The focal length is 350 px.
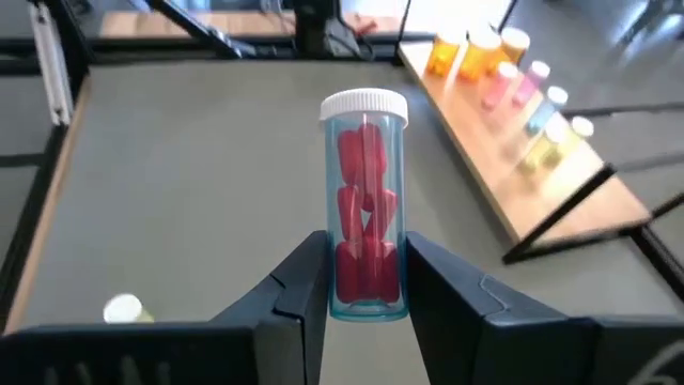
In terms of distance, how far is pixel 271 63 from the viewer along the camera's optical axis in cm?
58.5

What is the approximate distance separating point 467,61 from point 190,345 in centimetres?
59.0

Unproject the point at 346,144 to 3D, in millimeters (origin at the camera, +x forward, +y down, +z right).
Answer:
(98, -13, 2)

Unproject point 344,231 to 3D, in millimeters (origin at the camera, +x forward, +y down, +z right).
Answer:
(96, 11, 1)

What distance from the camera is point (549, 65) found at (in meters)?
2.361

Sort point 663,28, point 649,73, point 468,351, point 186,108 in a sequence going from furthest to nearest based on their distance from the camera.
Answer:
point 663,28
point 649,73
point 186,108
point 468,351

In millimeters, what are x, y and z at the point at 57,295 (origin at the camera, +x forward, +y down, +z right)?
(333, 99, -274)

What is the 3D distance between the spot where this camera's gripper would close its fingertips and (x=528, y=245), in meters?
0.330

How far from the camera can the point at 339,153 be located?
0.099 metres

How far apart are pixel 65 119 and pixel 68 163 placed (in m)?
0.083

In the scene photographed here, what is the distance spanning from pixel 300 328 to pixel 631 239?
22.14 inches

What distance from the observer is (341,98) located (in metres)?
0.097

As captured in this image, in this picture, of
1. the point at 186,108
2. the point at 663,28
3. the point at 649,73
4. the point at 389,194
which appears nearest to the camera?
the point at 389,194

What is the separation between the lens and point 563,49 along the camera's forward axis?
2524 mm

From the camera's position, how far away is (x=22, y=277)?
13.39 inches

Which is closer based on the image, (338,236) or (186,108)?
(338,236)

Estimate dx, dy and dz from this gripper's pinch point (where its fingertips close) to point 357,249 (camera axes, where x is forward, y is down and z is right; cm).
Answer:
(-1.5, -0.3, -0.6)

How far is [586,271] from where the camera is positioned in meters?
0.425

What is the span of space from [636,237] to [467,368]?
1.748 feet

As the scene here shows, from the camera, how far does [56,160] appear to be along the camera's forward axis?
0.426 metres

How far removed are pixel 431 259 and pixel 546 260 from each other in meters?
0.421

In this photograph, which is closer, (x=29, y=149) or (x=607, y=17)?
(x=29, y=149)

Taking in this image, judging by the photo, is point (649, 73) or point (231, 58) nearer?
point (231, 58)

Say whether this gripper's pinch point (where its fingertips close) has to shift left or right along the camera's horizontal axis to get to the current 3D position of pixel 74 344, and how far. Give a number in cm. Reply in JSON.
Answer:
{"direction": "left", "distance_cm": 3.7}

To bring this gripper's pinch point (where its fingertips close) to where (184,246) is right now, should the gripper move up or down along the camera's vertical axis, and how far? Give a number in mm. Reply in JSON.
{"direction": "down", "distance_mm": 40}

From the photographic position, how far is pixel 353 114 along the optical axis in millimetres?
98

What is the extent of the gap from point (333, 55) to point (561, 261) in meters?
0.467
